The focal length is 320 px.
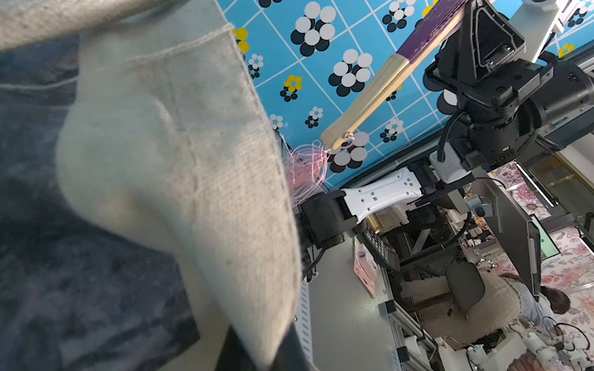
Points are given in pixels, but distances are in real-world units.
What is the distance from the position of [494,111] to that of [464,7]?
10.8 centimetres

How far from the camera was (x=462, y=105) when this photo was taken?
0.379 m

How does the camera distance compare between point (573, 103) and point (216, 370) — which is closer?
point (216, 370)

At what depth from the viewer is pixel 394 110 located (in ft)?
2.734

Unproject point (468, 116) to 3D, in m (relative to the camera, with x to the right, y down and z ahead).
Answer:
(0.197, -0.079, 0.397)

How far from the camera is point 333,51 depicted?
28.35 inches

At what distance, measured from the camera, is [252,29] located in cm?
67.2

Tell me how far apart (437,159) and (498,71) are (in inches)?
9.49

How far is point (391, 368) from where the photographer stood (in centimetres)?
85.3

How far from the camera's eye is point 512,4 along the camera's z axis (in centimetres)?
67.9

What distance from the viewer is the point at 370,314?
887mm

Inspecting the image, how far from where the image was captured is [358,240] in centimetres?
102.1

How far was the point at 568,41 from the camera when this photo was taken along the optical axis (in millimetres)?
737

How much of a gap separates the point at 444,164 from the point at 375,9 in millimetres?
344

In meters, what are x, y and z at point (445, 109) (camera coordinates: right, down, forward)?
(0.363, -0.185, 0.839)

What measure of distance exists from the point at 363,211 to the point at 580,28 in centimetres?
60.1

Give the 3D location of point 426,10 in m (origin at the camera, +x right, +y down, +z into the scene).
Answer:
(0.271, -0.351, 0.677)

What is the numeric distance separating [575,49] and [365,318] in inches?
28.89

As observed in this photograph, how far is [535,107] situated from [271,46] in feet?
1.631
